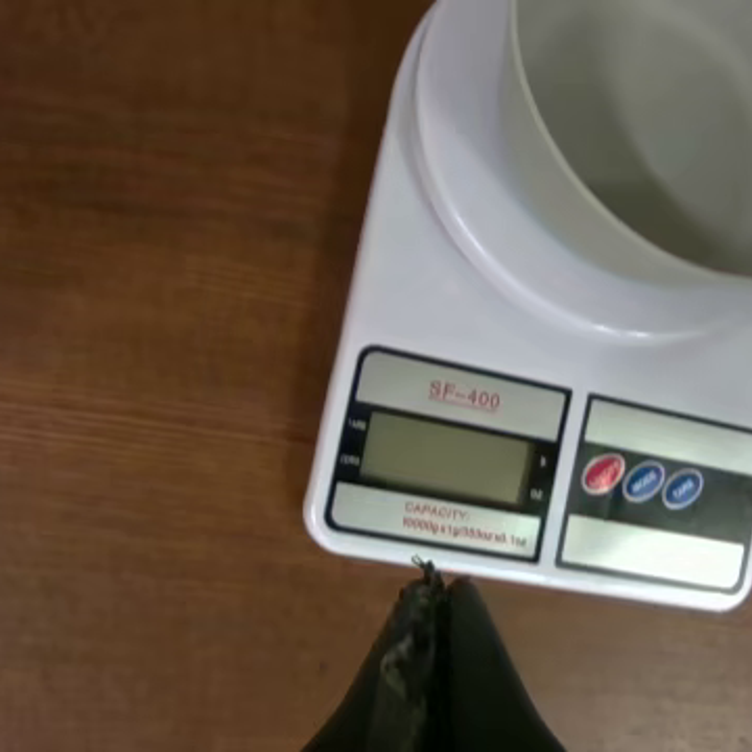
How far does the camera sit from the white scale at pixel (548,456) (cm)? 21.5 cm
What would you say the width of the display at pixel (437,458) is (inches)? 0.8 in
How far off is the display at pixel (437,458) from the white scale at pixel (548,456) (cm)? 3.6 cm
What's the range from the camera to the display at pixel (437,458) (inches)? 8.1 in
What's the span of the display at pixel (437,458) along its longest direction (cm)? 5.0 cm
